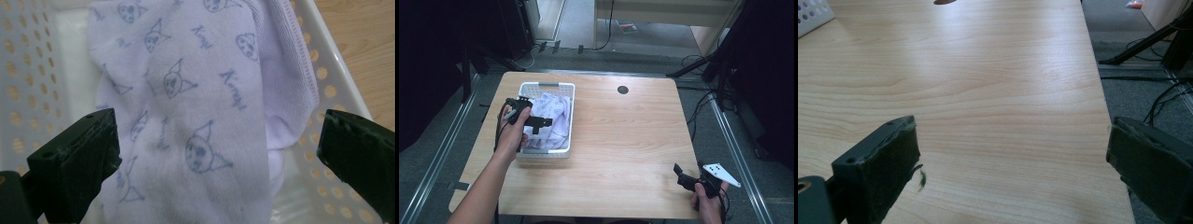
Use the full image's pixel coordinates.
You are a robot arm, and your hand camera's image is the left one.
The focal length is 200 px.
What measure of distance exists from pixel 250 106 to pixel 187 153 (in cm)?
4.7

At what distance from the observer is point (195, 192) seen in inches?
4.54

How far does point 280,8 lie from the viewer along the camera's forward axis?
0.150m

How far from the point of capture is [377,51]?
26.7 centimetres

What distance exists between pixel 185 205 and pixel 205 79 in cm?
7.7

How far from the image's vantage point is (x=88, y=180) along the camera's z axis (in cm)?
6.8

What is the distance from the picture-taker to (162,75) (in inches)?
5.64

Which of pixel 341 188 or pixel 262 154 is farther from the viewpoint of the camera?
pixel 341 188

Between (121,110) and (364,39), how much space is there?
0.320 meters

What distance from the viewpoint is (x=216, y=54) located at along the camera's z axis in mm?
134

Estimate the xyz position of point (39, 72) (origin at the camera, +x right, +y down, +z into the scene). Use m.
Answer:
(-0.115, -0.029, 0.146)

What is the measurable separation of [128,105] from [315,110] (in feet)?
0.500

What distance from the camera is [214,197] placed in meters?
0.115

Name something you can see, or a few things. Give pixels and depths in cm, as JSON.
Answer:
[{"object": "towel", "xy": [219, 154], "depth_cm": 11.6}]

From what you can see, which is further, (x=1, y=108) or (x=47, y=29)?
(x=47, y=29)

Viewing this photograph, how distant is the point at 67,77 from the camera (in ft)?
0.608

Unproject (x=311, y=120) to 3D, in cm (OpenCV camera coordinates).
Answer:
(9.7, 0.7, 17.1)

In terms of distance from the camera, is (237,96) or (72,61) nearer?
(237,96)
